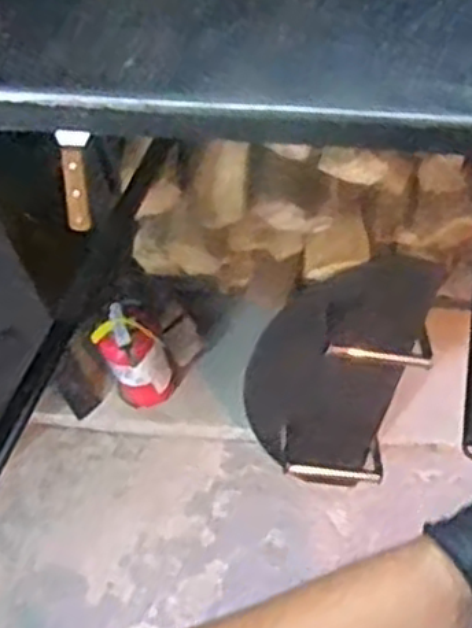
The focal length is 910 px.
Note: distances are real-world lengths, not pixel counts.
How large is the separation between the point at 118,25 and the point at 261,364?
0.933 metres

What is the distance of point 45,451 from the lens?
1688mm

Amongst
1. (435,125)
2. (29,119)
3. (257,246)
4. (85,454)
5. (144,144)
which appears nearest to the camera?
(435,125)

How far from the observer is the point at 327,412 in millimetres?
1510

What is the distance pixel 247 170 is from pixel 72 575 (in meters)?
0.824

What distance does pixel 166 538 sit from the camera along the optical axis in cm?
161.3

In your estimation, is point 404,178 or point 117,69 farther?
point 404,178

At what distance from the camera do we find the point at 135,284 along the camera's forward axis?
4.971 ft

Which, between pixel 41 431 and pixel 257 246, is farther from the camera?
pixel 41 431

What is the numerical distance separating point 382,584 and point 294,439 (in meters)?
1.110

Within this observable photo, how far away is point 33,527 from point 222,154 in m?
0.821

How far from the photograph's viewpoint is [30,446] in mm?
1692

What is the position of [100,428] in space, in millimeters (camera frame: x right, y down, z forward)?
(-235, 199, 1676)

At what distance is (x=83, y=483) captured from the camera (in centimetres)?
166.1

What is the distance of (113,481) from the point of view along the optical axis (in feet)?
5.450

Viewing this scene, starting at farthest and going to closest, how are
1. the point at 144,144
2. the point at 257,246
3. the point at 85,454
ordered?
the point at 85,454
the point at 257,246
the point at 144,144

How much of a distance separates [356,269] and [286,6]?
79.4cm

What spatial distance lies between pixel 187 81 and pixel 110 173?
0.663m

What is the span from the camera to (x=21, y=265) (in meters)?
1.294

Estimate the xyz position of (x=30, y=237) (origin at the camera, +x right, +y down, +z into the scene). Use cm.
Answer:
(-27.9, -10.7, 128.0)

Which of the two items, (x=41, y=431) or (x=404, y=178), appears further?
(x=41, y=431)

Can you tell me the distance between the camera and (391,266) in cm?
134.7

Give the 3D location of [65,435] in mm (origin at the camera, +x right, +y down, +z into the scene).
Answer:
(-303, 214, 1713)
